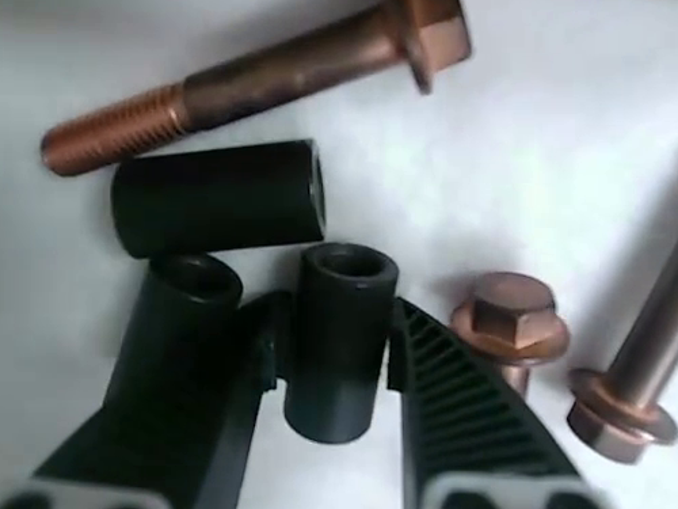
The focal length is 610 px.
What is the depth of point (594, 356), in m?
0.141
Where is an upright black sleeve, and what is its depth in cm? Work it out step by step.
Pixel: (338, 340)
Edge pixels: (327, 442), (352, 244)
Size in the image = sqrt((352 - 327)^2 + (442 - 244)^2) = 200 px
Physical size: about 4.3 cm
Depth = focal length * physical size / size in the image = 610 * 4.3 / 200 = 13.1 cm
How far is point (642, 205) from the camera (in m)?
0.127
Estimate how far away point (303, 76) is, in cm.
11.1
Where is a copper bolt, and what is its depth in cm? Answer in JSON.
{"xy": [275, 71], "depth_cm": 11.2}
